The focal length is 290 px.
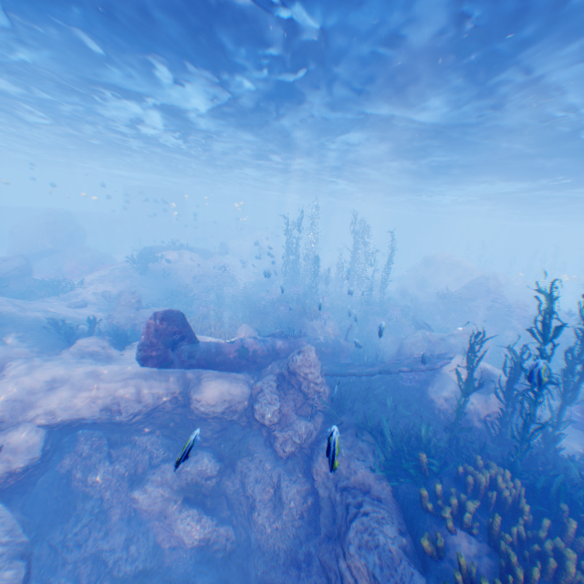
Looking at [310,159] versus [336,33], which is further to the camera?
[310,159]

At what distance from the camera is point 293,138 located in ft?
67.1

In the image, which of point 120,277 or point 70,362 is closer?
point 70,362

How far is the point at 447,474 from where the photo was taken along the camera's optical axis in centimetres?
786

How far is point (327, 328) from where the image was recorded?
17.8 metres

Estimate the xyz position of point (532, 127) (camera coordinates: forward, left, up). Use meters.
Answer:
(14.67, -12.08, 8.28)

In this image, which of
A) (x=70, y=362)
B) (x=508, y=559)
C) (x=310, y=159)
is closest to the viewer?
(x=508, y=559)

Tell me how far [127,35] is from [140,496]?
53.5 ft

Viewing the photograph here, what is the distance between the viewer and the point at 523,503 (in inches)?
245

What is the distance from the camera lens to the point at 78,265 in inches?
1002

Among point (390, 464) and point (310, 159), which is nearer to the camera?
point (390, 464)

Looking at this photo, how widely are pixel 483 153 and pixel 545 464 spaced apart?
1875cm

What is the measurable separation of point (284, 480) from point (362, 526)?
3.40 m

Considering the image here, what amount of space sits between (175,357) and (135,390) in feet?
6.90

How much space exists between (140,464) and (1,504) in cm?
388

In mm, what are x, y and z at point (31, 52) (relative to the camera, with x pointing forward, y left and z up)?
(12617, 11257, 10350)

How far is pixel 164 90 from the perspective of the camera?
15016 millimetres

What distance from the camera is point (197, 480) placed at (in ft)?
32.7

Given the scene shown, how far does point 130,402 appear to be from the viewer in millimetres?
9805

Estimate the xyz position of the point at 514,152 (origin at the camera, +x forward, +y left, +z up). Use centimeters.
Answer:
(1862, -1417, 888)

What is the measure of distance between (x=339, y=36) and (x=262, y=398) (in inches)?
474

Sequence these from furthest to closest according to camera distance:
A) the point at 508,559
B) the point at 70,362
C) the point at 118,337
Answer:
the point at 118,337, the point at 70,362, the point at 508,559

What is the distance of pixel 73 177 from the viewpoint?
208ft
